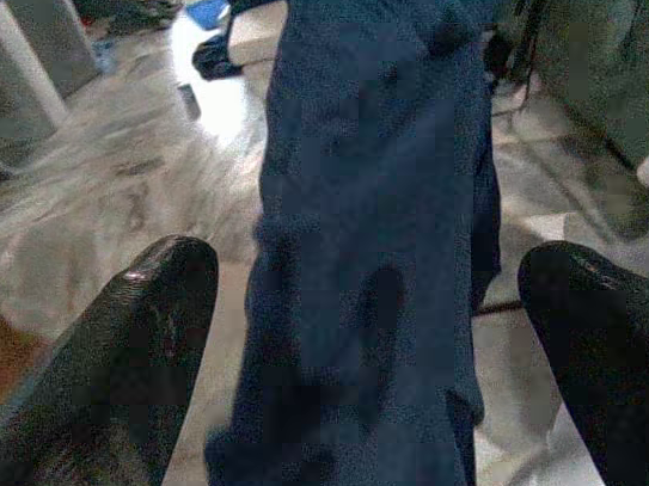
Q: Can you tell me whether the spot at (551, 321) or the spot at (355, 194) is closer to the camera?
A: The spot at (551, 321).
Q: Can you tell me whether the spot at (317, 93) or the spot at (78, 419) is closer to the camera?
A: The spot at (78, 419).
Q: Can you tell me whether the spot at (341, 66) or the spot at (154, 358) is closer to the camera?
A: The spot at (154, 358).
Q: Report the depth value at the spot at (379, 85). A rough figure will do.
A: 18 cm.
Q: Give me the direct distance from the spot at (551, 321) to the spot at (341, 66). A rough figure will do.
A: 11 cm.
